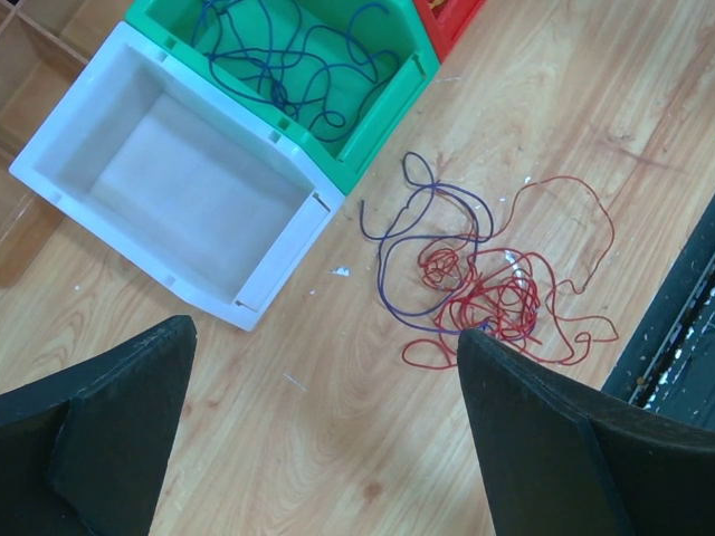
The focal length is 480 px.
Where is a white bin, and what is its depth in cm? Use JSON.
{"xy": [152, 159], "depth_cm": 37.7}
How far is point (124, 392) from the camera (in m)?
0.101
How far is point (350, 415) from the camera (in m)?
0.378
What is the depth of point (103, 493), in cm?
9.2
